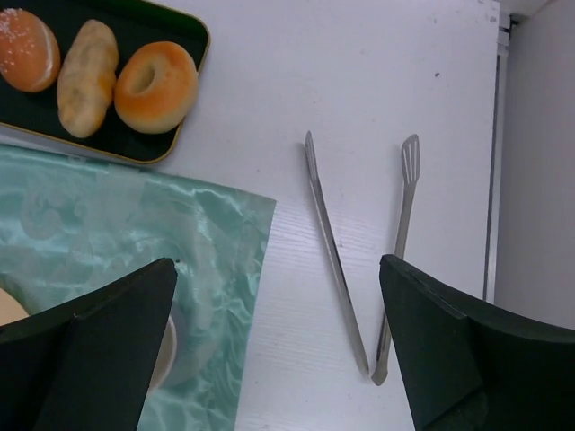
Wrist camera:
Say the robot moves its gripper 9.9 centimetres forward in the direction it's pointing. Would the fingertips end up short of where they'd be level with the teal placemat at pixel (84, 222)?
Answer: yes
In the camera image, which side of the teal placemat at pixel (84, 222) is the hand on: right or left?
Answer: right
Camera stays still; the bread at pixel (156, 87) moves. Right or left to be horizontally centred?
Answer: right
